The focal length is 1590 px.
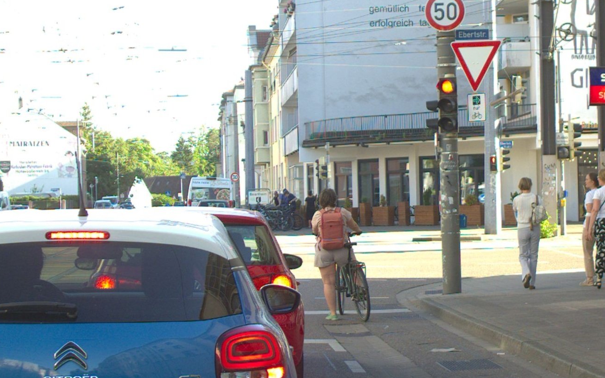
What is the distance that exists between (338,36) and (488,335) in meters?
57.4

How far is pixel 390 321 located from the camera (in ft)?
66.1

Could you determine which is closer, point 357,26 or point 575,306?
point 575,306

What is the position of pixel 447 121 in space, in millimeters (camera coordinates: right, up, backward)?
(6791, 3129, -74299)

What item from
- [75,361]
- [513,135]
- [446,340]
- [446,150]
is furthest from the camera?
[446,150]

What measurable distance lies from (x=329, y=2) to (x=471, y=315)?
56.2 meters

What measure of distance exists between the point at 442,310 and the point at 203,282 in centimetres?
1560

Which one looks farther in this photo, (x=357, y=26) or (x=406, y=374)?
(x=357, y=26)

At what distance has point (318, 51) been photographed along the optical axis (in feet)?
243

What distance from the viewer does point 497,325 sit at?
17.3m

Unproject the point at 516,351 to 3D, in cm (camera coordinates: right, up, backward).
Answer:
(213, -160, -1576)

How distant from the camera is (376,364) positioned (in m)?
15.2

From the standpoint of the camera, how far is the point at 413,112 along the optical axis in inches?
2920

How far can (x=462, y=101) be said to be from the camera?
244 feet

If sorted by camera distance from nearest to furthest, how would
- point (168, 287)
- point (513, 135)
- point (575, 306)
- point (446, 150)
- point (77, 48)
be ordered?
point (168, 287), point (575, 306), point (77, 48), point (513, 135), point (446, 150)

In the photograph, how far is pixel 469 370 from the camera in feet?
46.9

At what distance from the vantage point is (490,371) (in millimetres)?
14229

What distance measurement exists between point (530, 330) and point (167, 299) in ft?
36.4

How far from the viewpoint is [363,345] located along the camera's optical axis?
1731 centimetres

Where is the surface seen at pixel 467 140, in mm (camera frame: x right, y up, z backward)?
(7143, 2072, -69043)

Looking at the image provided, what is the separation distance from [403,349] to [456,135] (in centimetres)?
4926

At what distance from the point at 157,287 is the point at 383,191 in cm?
6757

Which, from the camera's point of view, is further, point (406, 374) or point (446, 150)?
point (446, 150)
